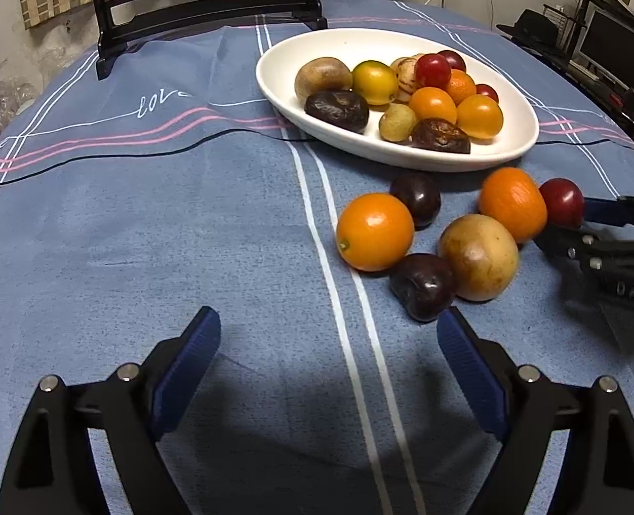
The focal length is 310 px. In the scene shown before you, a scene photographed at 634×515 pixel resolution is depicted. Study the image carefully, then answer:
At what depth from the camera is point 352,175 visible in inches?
7.34

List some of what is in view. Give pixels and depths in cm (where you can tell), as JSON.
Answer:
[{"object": "black stand", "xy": [206, 4], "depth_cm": 33.9}, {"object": "red fruit", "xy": [561, 201], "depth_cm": 15.0}, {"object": "white oval plate", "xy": [404, 156], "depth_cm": 16.3}, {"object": "monitor", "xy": [621, 45]}, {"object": "tan round fruit", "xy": [478, 256], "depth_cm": 13.0}, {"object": "mandarin", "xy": [512, 203], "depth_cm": 14.4}]

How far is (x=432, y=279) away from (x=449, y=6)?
1347mm

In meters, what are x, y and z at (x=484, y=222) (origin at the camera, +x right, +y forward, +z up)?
(0.083, 0.138, 0.016)

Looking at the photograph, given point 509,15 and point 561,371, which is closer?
point 561,371

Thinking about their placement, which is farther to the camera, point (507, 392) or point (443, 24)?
point (443, 24)

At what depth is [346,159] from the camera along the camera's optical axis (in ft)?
0.645

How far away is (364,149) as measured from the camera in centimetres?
17.1

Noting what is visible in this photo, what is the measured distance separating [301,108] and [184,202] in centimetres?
12.1

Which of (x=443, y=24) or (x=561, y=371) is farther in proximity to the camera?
(x=443, y=24)

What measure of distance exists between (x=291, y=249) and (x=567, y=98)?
45.6 centimetres

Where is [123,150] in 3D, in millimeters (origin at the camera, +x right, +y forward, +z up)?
(-155, 203, 81)

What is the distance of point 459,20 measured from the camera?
1.484ft

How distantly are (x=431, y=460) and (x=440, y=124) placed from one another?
194 mm

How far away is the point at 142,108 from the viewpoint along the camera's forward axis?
0.236 meters

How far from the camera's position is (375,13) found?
42.8 cm

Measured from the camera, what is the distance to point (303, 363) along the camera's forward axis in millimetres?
129

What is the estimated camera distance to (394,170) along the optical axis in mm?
196
